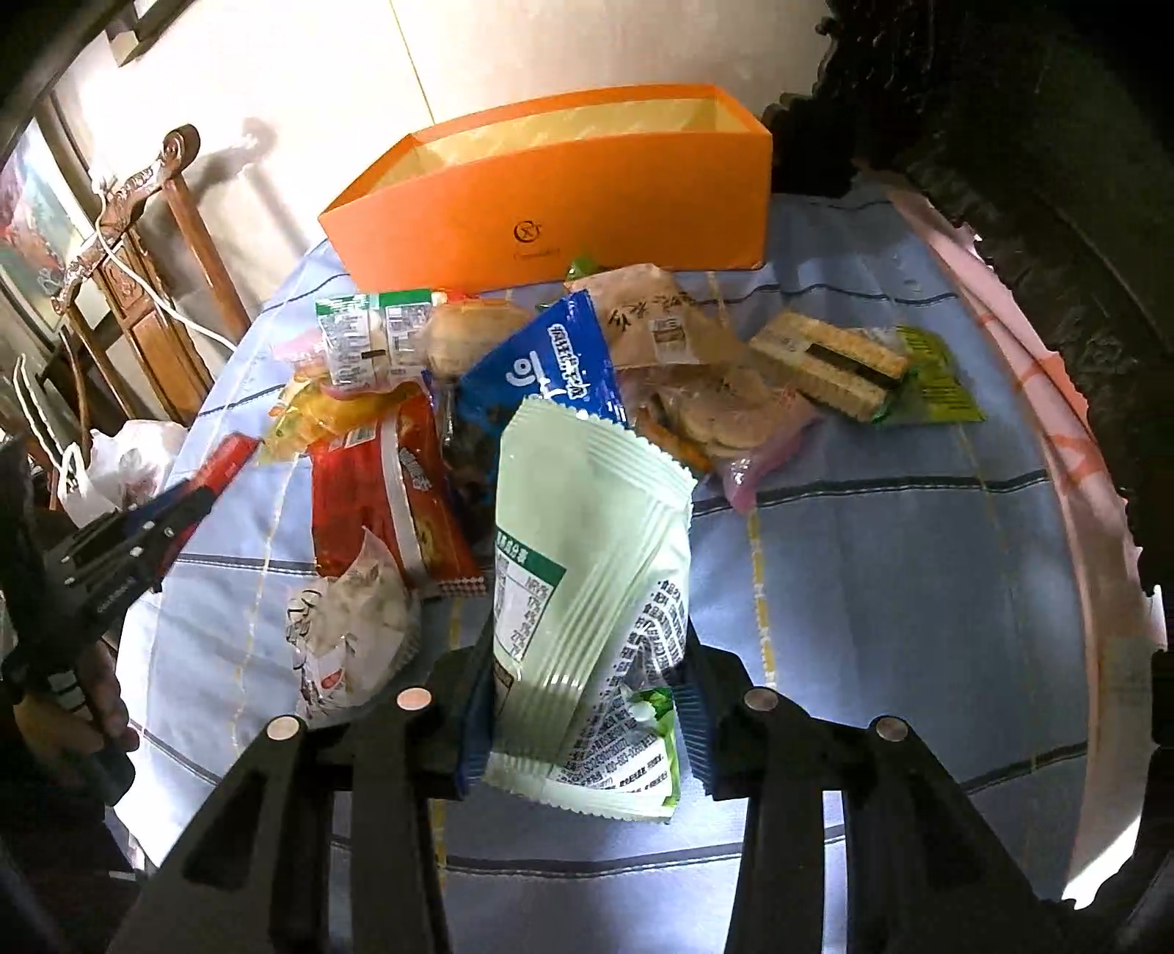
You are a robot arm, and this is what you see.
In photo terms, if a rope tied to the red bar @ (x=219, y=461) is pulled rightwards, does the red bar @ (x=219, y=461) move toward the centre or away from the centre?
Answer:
toward the centre
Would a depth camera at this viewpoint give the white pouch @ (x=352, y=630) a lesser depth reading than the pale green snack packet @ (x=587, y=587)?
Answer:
no
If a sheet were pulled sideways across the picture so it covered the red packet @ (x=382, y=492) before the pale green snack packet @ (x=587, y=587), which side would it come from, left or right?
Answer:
left
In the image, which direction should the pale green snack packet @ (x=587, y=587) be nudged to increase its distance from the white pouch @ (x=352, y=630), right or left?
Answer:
right
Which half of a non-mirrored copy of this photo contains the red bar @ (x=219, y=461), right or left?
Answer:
left
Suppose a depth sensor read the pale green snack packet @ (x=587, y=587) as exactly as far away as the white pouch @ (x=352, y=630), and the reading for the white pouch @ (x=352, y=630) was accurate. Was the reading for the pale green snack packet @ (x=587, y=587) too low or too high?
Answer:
too high
